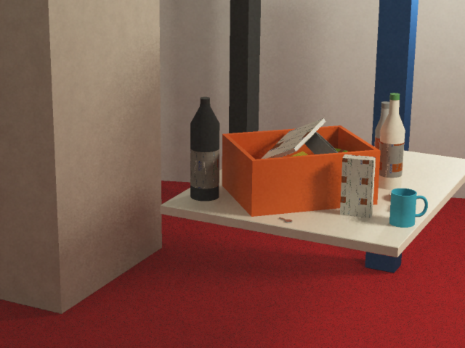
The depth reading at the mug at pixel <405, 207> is 2.9 meters.
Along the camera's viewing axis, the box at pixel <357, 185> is 3.0 meters out.
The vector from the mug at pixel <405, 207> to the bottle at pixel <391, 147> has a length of 0.3 meters.
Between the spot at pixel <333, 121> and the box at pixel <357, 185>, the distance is 2.6 meters.
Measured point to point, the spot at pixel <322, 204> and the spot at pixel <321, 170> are 0.1 meters apart.
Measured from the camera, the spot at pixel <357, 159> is 3.0 meters away.
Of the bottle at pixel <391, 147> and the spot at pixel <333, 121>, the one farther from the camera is the spot at pixel <333, 121>.
